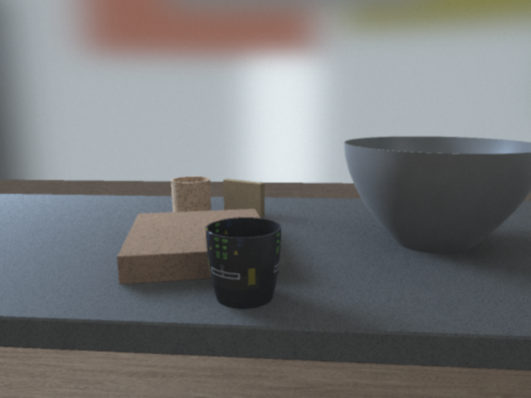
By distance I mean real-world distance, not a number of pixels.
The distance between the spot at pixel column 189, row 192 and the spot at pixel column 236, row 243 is 0.310 metres.
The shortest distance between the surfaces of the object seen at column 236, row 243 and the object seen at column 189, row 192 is 0.243 metres.
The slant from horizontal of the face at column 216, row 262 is 85 degrees.
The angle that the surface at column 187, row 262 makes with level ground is 90 degrees.
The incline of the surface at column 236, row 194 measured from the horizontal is 90 degrees.
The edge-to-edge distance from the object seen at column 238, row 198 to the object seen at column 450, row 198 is 0.152 metres.
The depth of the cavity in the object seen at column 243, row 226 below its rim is 0.066 metres.
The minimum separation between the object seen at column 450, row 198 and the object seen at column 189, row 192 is 0.218 metres.
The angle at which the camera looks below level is 12 degrees.
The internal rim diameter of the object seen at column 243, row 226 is 0.066 metres.
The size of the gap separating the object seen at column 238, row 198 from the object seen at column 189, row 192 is 0.031 metres.
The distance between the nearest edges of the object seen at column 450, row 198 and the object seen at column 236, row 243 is 0.144 metres.
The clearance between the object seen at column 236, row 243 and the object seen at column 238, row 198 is 0.255 metres.
